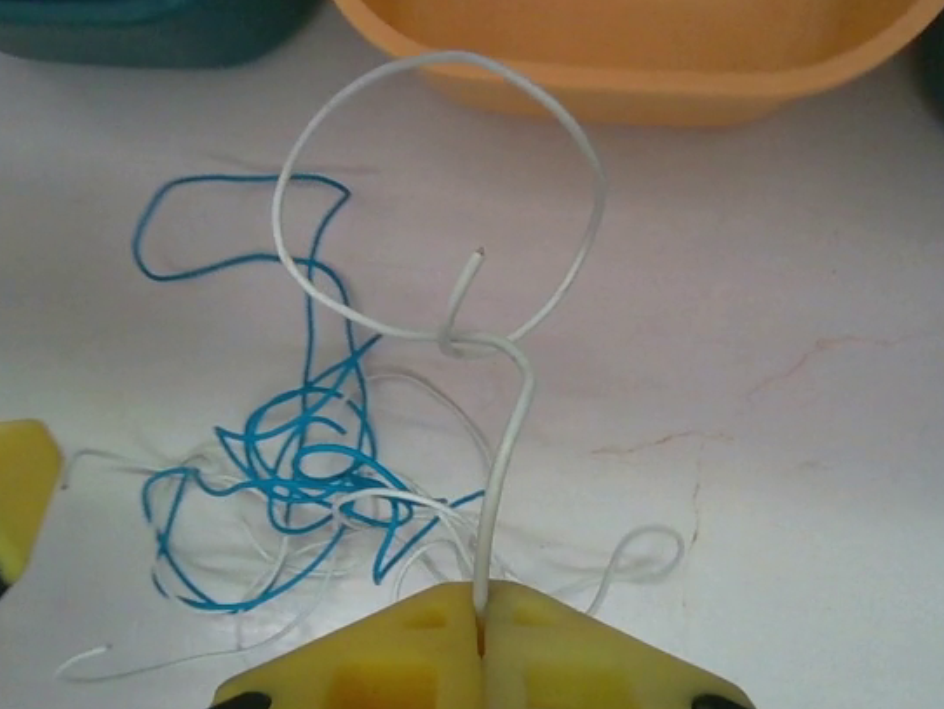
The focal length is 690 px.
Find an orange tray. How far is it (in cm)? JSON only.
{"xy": [650, 46], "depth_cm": 22.2}
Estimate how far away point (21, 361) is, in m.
0.26
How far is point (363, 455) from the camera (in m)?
0.24
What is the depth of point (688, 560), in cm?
23.1
